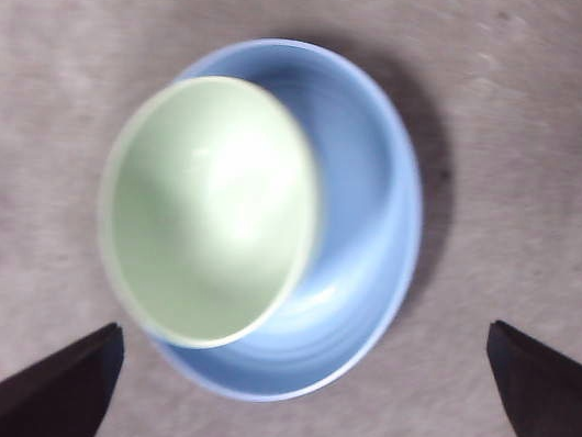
<question>Along the viewing direction, how far away is the bowl located at <210, 210>? Round it.</question>
<answer>Looks like 12 in.</answer>
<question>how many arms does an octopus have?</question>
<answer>an octopus has eight arms.</answer>
<question>I'd like the distance from the camera to the surface at <273, 127>. Round it.</question>
<answer>It's 11 in away.</answer>
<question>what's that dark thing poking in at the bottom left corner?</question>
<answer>a gripper finger</answer>
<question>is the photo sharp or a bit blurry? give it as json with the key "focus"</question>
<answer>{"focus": "a bit blurry"}</answer>
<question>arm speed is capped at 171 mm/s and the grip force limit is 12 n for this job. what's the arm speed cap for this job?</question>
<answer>the arm speed is capped at 171 mm/s.</answer>
<question>From where the camera stands, is the surface at <404, 262> or the surface at <171, 64> closer?</question>
<answer>That's the surface at <404, 262>.</answer>
<question>Could you check if the surface at <73, 331> is closer to the camera than 35 in?</question>
<answer>Yes.</answer>
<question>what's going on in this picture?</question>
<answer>a pale green bowl or cup is sitting tilted inside a larger blue bowl on a greyish-brown surface, with dark gripper fingers at the bottom corners.</answer>
